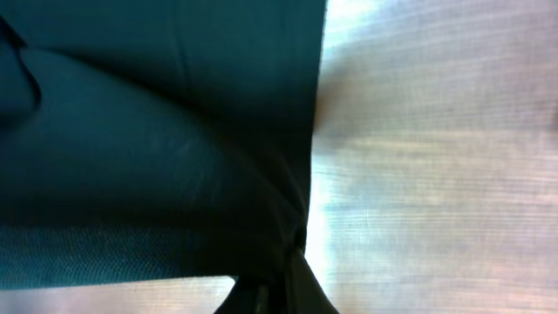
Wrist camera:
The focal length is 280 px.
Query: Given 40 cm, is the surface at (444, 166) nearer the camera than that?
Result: Yes.
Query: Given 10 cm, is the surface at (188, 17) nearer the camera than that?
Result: No.
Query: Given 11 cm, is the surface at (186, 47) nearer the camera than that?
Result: No.
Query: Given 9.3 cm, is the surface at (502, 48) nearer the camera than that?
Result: No.
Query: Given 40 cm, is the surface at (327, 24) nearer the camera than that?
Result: Yes.
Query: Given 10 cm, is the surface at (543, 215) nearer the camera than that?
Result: No.
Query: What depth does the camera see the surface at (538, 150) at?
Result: 23.5 cm.
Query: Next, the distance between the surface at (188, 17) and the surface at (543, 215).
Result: 36.0 cm.
